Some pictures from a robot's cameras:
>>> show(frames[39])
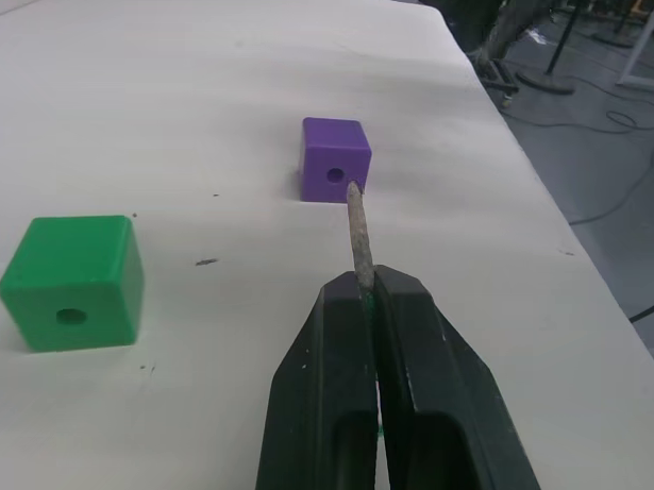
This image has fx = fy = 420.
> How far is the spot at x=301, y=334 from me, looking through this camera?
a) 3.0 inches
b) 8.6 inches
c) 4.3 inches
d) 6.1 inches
a
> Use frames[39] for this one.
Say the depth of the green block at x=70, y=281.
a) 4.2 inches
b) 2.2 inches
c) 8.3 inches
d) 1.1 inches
a
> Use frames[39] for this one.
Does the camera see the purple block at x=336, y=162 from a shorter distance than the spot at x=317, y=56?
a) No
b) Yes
b
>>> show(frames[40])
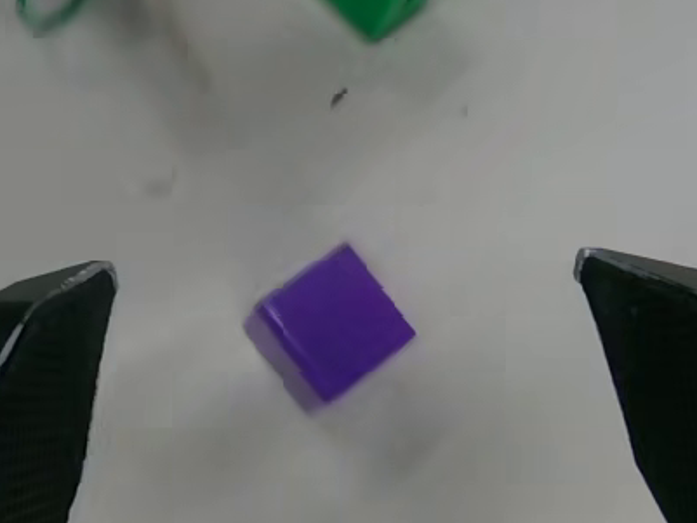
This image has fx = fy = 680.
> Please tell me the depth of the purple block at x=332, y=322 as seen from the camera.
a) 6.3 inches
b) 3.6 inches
a
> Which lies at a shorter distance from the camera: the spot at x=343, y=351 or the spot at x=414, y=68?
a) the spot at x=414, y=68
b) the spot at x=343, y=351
b
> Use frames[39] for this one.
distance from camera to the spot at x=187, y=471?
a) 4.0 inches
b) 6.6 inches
a
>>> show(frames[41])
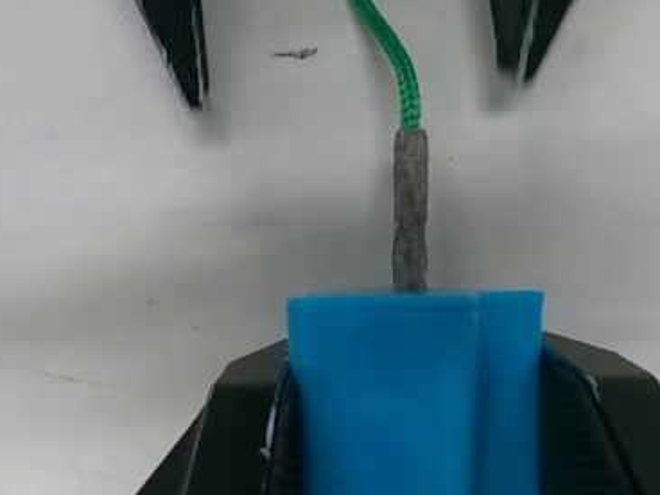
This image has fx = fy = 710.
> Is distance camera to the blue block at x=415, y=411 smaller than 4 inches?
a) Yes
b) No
a
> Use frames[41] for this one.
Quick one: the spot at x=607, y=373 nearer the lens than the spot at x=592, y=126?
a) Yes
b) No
a
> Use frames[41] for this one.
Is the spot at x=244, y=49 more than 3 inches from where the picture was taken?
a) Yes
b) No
a
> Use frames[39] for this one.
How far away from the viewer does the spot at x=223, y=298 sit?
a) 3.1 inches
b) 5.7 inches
b
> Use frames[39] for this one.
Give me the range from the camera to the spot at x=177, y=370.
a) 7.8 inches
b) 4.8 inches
b
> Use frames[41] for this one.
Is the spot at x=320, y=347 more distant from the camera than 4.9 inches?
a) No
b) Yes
a
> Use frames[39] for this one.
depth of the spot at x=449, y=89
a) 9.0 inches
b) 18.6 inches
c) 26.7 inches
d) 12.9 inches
d
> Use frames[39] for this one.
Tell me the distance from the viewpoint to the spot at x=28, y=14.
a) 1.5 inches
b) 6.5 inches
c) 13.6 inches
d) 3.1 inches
c
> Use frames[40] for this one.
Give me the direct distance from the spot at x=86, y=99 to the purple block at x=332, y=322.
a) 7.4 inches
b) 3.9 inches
b
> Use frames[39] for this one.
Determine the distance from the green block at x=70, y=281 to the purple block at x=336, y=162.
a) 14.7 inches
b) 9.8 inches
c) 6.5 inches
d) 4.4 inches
d
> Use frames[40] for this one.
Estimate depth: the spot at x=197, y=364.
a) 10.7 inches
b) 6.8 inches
b
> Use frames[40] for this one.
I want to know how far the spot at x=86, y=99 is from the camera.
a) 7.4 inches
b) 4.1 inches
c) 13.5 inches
a
